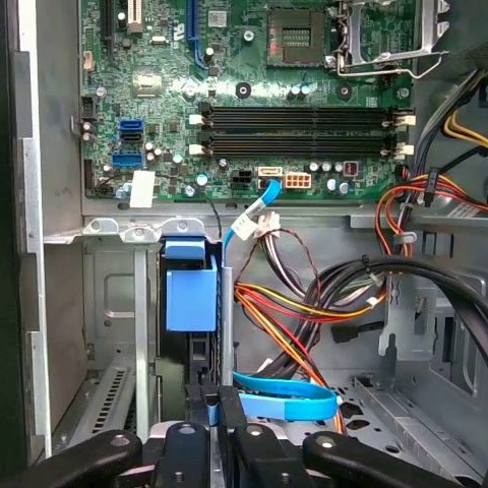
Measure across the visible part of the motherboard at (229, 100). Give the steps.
Real size ≈ 24.4 cm
Opposite edges: (80, 100), (410, 100)
Apparent size = 410 - 80 = 330 px
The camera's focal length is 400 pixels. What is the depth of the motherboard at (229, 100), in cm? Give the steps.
Distance = focal length × real size / apparent size = 400 × 24.4 / 330 = 29.6 cm
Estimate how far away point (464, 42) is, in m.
0.254
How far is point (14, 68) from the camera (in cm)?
14.8
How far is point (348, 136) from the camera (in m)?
0.294
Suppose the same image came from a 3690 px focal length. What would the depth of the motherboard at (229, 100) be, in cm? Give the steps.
Distance = focal length × real size / apparent size = 3690 × 24.4 / 330 = 272.8 cm
